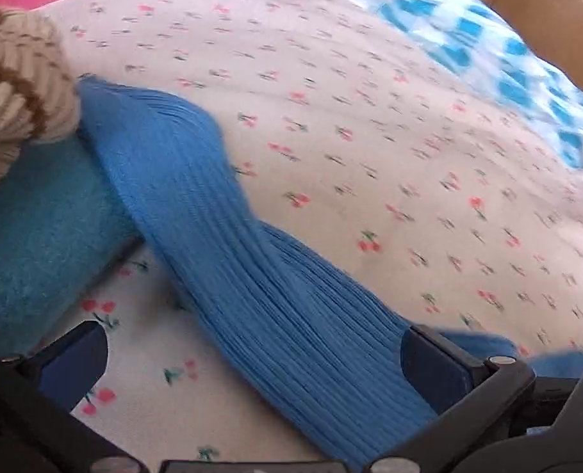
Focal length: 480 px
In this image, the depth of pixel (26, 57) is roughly 0.101 m.
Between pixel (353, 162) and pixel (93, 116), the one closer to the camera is pixel (93, 116).
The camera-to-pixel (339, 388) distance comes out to 0.180 m.
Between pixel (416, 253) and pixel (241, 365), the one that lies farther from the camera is pixel (416, 253).
